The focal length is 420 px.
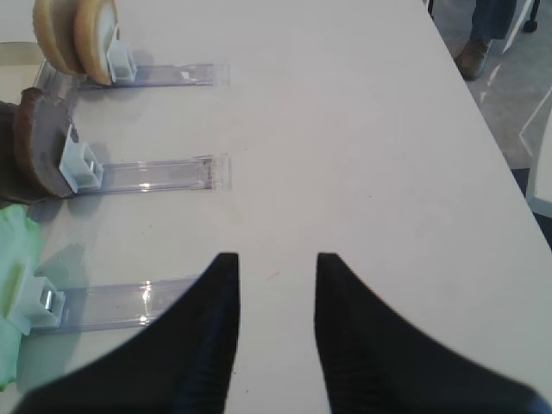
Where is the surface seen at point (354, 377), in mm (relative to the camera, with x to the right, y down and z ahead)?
(13, 32, 74)

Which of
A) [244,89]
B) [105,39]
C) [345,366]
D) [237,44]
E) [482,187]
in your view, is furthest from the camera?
[237,44]

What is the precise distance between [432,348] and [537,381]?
29.0cm

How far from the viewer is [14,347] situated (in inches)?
11.16

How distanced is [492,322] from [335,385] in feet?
0.896

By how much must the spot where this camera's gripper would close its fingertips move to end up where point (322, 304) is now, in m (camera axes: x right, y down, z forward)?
(0.012, 0.003, -0.014)

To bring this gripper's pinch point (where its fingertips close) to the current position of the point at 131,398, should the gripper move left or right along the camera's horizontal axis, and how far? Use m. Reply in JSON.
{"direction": "left", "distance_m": 0.018}

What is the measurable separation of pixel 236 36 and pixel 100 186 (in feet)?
0.876

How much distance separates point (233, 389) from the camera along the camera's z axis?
0.950 feet

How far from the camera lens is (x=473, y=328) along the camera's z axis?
0.316m

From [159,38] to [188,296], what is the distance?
507 millimetres

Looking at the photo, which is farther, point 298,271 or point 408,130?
point 408,130

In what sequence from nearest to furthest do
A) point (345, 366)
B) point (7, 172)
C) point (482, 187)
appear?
point (345, 366) → point (7, 172) → point (482, 187)

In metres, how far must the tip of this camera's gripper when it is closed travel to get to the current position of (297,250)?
0.233

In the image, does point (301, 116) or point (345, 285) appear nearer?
point (345, 285)

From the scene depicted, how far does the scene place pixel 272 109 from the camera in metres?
0.458

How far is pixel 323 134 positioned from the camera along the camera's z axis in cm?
43.4

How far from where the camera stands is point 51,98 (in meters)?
0.346

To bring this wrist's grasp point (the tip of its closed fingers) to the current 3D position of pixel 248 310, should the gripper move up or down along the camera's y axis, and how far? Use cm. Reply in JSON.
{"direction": "down", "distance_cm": 6.4}

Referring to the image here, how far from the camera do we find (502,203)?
38.3cm

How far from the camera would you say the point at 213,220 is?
37.1 cm

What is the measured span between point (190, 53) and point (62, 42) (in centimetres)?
15.1

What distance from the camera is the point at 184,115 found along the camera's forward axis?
450 mm

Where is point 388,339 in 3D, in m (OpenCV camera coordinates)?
(0.019, 0.026, 0.074)

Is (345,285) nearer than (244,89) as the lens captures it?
Yes

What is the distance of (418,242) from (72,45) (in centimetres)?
37.6

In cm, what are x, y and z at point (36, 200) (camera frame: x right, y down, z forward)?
(-19.7, 0.6, 34.6)
